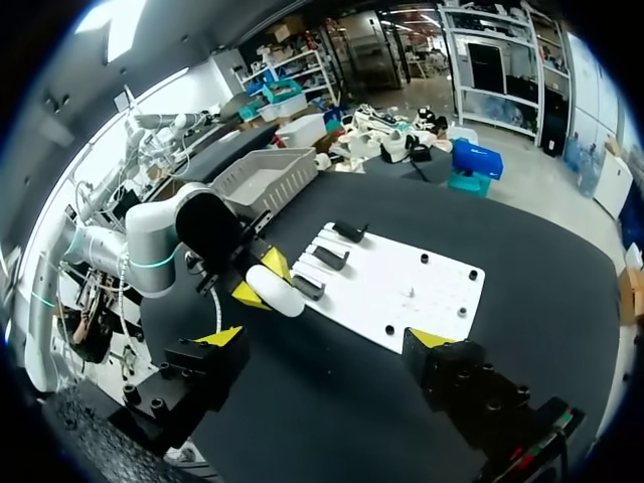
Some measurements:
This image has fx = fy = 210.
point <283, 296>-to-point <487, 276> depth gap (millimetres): 89
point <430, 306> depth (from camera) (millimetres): 254
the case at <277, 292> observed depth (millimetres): 161
